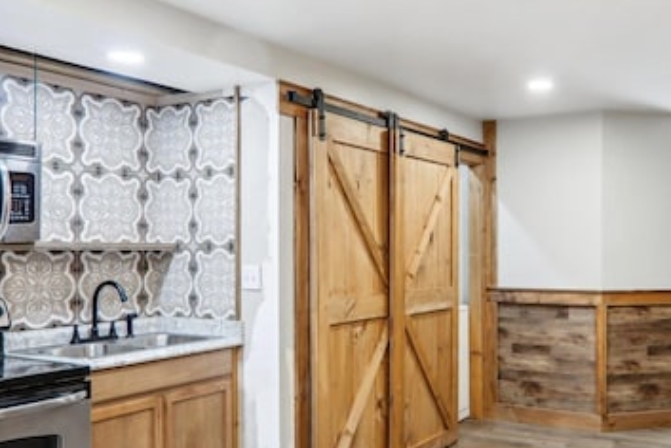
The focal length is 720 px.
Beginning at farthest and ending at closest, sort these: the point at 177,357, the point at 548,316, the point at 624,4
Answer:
1. the point at 548,316
2. the point at 177,357
3. the point at 624,4

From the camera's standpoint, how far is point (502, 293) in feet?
18.8

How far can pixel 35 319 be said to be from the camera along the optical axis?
3.64 m

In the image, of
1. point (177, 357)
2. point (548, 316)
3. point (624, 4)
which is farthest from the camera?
point (548, 316)

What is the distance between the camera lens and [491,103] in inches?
200

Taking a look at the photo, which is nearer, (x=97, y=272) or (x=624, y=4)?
(x=624, y=4)

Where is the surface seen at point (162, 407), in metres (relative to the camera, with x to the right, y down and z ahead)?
(-0.79, 0.85, 3.45)

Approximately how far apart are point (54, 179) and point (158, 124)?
69 cm

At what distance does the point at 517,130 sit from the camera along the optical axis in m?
5.70

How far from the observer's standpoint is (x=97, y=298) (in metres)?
3.90

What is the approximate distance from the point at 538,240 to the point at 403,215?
1.58 meters

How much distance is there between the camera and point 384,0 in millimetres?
3027

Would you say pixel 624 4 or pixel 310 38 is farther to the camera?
pixel 310 38

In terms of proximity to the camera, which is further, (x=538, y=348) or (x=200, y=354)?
(x=538, y=348)

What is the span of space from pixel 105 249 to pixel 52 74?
0.89 metres

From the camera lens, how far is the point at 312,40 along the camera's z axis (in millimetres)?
3635

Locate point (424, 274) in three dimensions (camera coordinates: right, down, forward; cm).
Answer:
(61, 34, 481)

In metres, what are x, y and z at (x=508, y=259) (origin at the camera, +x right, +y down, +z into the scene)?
(1.42, 0.29, 5.73)

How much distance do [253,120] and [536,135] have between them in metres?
2.73

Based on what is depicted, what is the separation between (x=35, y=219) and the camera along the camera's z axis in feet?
10.9

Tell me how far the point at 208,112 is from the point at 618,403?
3.68 m

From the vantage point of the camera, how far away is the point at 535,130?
562 centimetres

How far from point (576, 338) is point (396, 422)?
5.87ft
